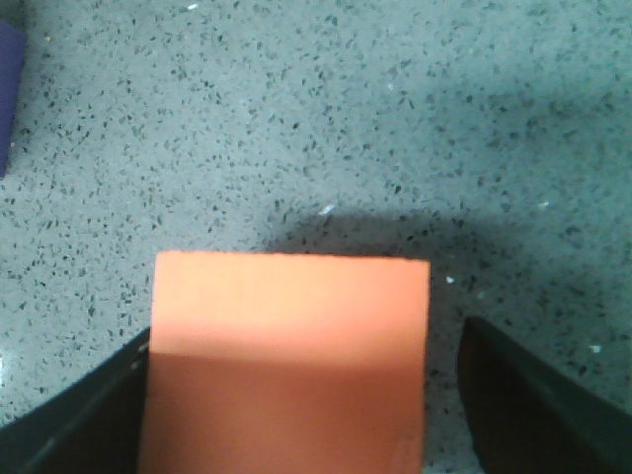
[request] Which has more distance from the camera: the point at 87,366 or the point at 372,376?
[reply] The point at 87,366.
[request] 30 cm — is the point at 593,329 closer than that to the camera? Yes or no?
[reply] Yes.
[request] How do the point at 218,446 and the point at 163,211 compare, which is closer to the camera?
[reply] The point at 218,446.
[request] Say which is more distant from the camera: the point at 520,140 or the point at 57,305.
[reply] The point at 57,305.
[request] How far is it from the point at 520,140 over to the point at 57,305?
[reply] Roughly 17.2 cm.
